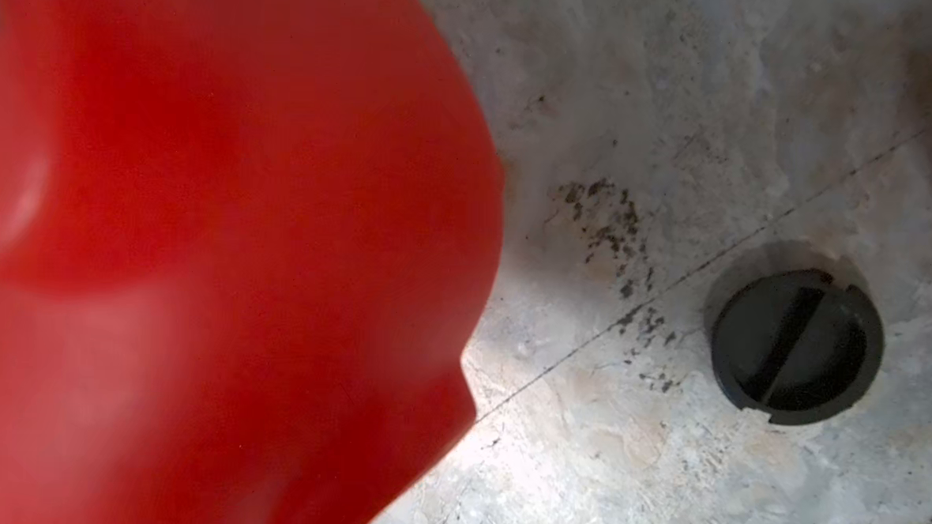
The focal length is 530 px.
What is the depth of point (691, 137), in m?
0.125
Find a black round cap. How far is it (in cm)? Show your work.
Location: (798, 341)
Opposite edges: (783, 271), (811, 423)
Size in pixels = sqrt((811 - 783)^2 + (423 - 271)^2) = 155 px
Real size ≈ 3.5 cm
Distance = focal length * real size / size in pixels = 530 * 3.5 / 155 = 12.0 cm
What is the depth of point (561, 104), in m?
0.129
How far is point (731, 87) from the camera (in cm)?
12.1
